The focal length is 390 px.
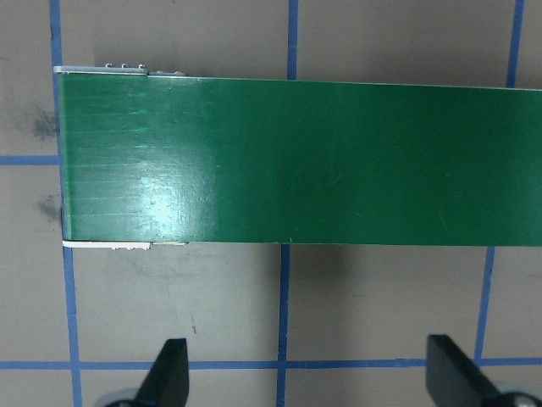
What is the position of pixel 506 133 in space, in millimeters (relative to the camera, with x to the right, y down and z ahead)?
(222, -67, 375)

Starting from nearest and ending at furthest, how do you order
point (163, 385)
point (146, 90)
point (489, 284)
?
1. point (163, 385)
2. point (146, 90)
3. point (489, 284)

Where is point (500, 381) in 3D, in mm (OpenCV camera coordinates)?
(281, 222, 486)

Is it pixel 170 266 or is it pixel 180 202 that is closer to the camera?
pixel 180 202

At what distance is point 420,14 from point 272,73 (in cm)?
16.9

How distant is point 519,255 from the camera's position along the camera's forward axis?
0.462 metres

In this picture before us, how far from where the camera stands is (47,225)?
428 mm

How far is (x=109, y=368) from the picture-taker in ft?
1.500

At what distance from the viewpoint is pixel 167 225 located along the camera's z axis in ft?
1.201

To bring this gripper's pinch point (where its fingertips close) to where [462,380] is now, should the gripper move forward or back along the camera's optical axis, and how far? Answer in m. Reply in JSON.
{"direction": "back", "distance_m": 0.043}

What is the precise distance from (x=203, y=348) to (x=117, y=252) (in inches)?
5.88

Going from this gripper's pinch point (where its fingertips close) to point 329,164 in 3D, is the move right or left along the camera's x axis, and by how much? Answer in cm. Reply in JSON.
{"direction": "right", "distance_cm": 4.0}

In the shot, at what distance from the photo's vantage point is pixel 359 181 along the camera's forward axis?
37.2cm

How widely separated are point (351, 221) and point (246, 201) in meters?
0.103

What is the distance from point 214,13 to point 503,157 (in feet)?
1.056

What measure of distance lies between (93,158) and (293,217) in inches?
7.49

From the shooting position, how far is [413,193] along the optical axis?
37.7cm

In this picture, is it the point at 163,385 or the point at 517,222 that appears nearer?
the point at 163,385

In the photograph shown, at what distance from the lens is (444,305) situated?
46.7cm

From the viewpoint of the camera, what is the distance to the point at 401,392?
0.481 meters

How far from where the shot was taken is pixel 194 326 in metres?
0.455

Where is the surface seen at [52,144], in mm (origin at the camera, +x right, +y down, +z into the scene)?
(-237, -62, 416)

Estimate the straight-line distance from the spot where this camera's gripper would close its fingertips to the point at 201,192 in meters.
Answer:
0.229

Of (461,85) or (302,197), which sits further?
(461,85)

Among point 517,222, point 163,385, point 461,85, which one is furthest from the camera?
point 461,85

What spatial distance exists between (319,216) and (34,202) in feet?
1.011

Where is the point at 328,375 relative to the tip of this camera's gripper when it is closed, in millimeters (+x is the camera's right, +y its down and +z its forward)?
(53, 149, 312)
